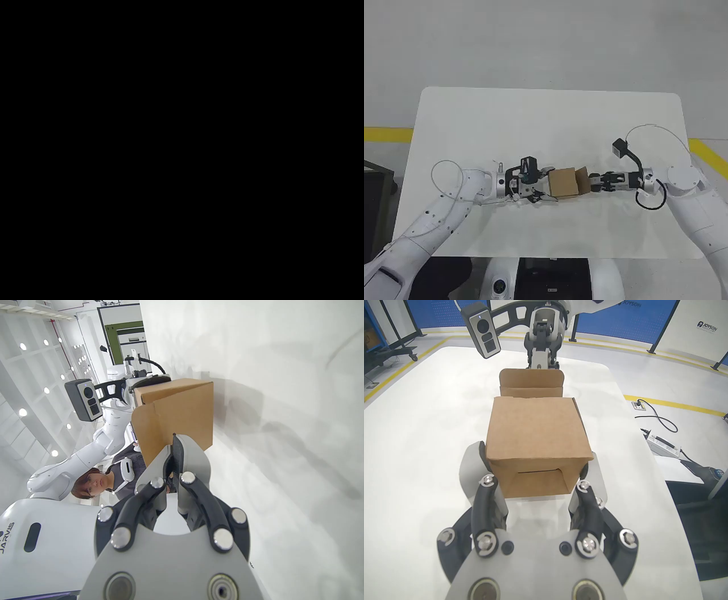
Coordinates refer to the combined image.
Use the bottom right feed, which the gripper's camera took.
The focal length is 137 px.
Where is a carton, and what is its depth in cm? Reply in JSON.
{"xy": [535, 430], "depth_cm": 10.9}
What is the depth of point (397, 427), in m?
0.23
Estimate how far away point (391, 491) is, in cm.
17.0
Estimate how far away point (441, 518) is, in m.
0.16
